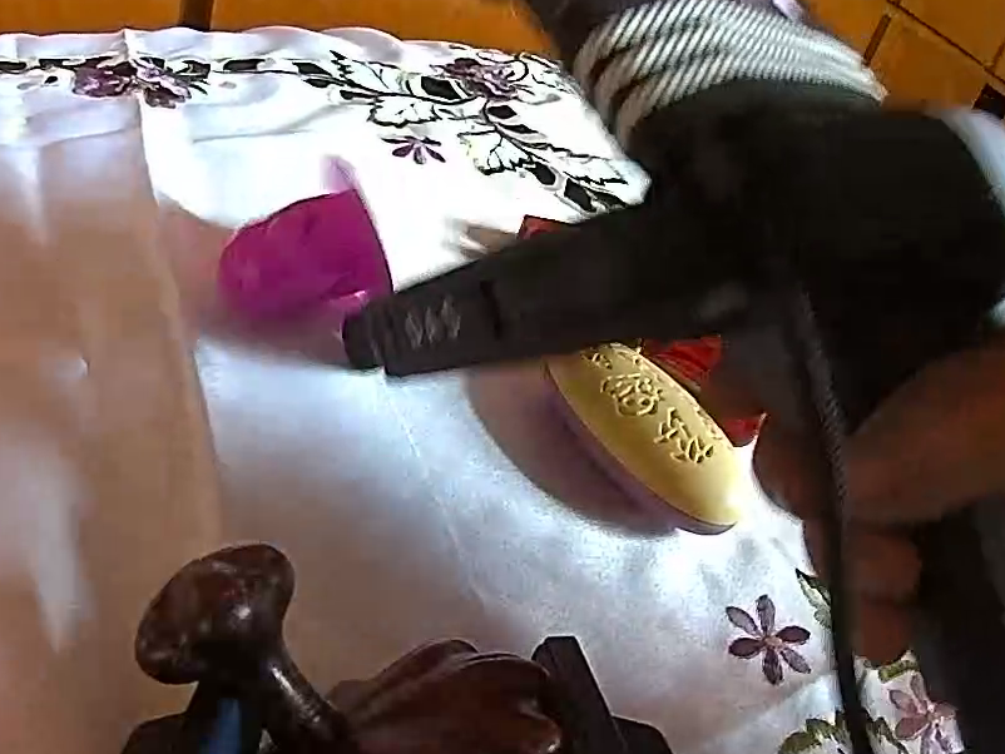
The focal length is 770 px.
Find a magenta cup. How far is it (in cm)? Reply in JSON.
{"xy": [312, 253], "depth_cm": 21.1}
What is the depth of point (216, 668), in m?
0.097
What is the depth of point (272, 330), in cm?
22.8
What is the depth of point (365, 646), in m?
0.162
